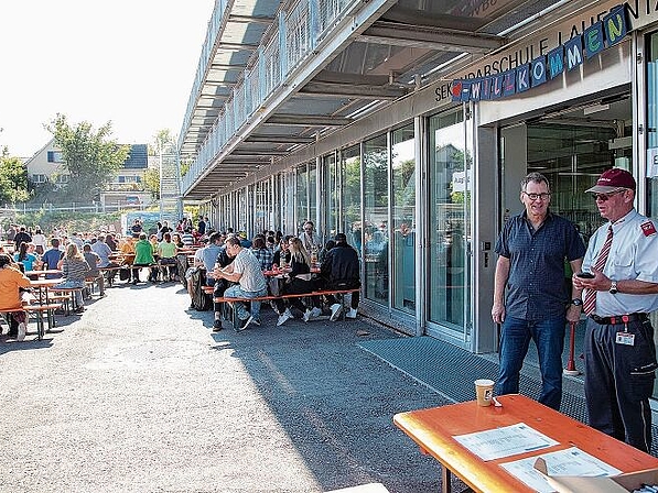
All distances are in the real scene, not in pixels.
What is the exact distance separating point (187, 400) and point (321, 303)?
5.05m

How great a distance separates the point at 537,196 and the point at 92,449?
3575mm

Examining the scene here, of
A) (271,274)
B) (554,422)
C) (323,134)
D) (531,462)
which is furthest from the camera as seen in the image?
(323,134)

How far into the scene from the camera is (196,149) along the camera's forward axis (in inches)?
1088

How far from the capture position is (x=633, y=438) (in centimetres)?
345

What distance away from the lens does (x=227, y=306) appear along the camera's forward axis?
1042cm

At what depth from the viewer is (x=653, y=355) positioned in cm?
343

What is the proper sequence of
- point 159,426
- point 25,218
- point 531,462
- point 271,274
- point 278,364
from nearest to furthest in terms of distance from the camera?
point 531,462 < point 159,426 < point 278,364 < point 271,274 < point 25,218

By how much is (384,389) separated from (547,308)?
2.26m

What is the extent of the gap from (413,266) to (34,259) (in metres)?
8.87

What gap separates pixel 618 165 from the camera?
26.1 ft

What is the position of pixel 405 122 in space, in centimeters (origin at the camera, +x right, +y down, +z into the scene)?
(104, -169, 887)

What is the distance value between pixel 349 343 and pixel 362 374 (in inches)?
62.6

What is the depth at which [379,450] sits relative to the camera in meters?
4.53

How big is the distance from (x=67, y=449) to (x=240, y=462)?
134 cm

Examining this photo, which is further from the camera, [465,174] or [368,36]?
[465,174]

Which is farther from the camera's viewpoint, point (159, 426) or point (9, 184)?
point (9, 184)

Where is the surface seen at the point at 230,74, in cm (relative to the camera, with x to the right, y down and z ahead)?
(-194, -341, 1290)

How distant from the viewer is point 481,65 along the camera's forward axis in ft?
22.3

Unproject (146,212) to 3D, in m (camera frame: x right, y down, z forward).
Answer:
(-10.73, -1.97, 38.31)

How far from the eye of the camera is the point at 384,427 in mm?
4984

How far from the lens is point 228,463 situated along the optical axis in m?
4.37
